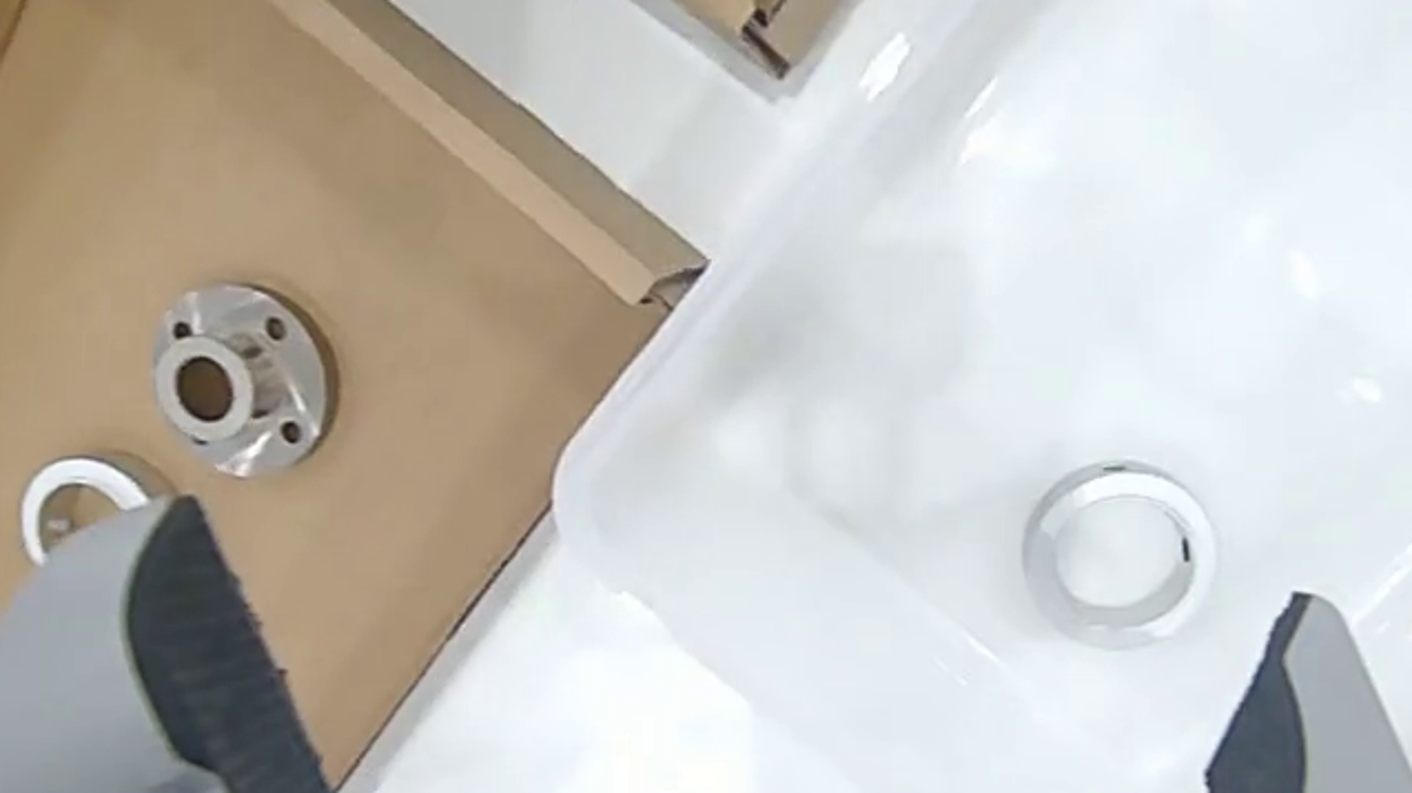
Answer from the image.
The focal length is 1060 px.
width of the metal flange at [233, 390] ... 0.049 m.
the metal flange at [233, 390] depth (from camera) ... 0.302 m.
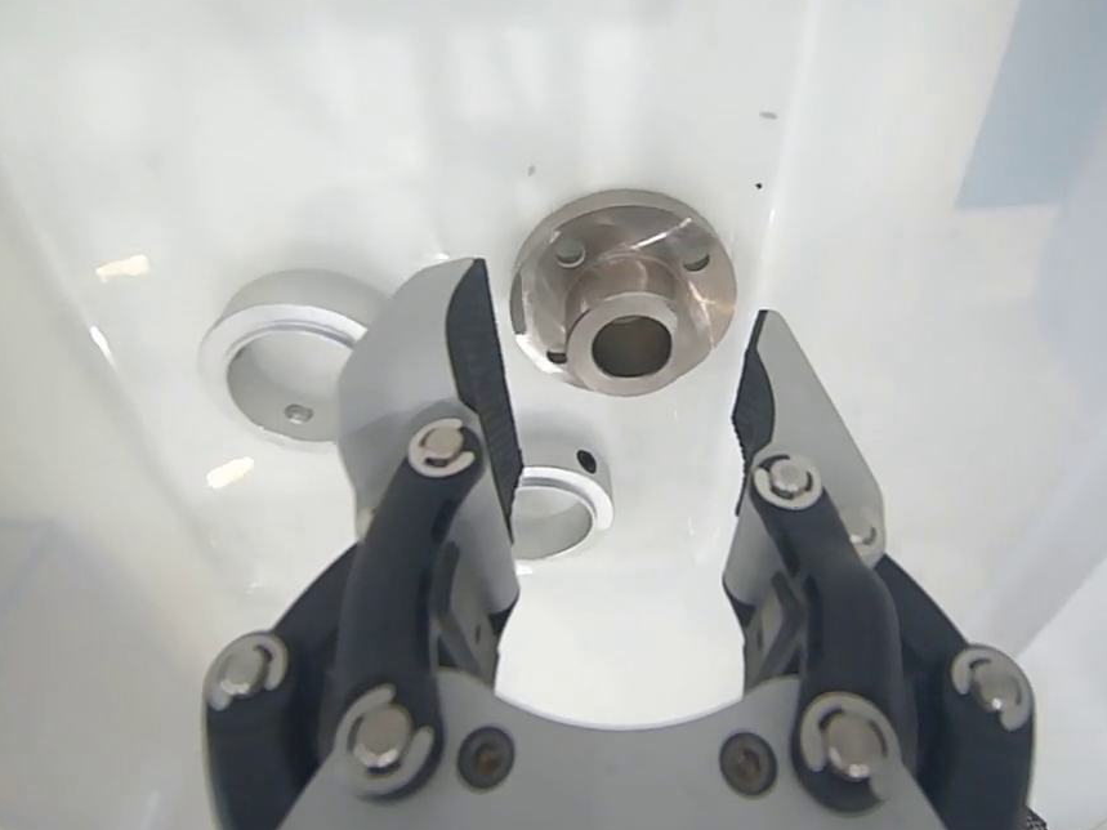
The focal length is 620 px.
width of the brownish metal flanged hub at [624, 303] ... 0.053 m.
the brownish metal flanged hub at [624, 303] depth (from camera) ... 0.130 m.
